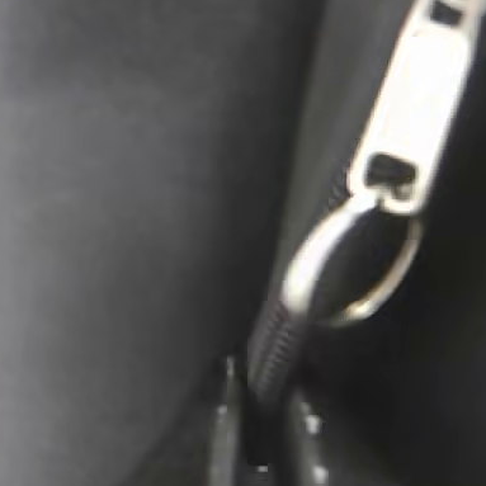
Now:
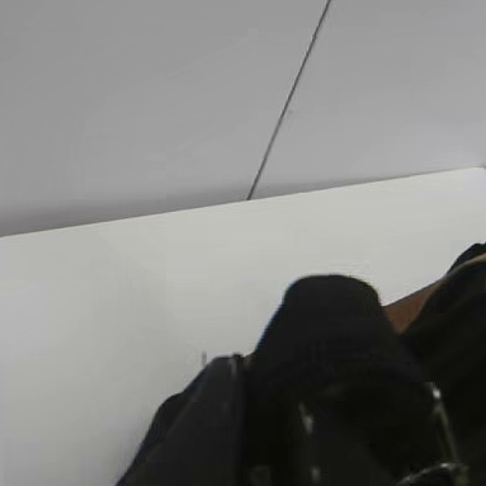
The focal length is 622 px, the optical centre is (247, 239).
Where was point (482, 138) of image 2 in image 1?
out of view
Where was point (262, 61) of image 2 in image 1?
out of view
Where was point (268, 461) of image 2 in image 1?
on the gripper
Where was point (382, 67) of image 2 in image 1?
out of view
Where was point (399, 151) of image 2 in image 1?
out of view
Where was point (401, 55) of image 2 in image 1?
out of view
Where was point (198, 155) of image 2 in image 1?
out of view
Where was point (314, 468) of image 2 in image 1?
on the gripper
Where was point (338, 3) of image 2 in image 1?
out of view
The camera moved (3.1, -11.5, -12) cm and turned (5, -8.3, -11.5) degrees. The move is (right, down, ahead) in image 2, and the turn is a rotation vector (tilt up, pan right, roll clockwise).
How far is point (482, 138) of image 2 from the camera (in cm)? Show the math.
In image 1: out of view, so can't triangulate
Estimated depth ≈ 78.6 cm
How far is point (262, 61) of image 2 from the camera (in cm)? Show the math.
In image 1: out of view, so can't triangulate
Estimated depth ≈ 49.1 cm
